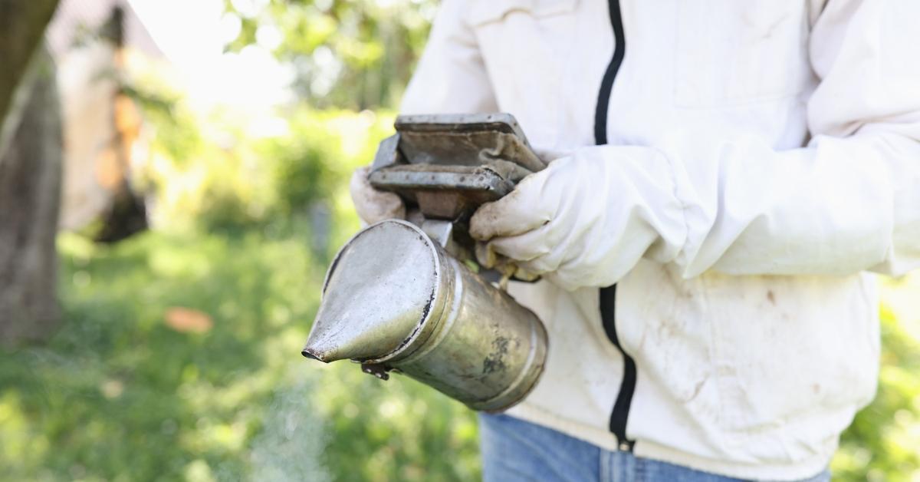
Estimate, in the real 3D scene, the distance from the white glove located at column 584, row 216 to the spot at pixel column 364, row 330. (in mm) Just the number.
176
Give me the range from the camera to the smoker lid. (in mm) Just the number.
691
does the metal smoker canister exceed 1000 millimeters in distance from the camera
True or false?
False
does the white glove located at column 584, row 216 sit further than 480 millimeters away from the lens
True or false?
True
The spot at pixel column 364, row 330 or the spot at pixel column 724, row 295, farther from camera?
spot at pixel column 724, row 295
The spot at pixel column 777, row 289 is how far from the metal smoker canister located at column 426, row 319 in mm? Just the number.
275
how far is it the spot at pixel column 724, row 295 to the smoker lid located at column 376, row 293
(in mm) Just the number.
273
In this picture, how far from the camera is the spot at pixel column 754, row 54 in mm? Just the number.
763
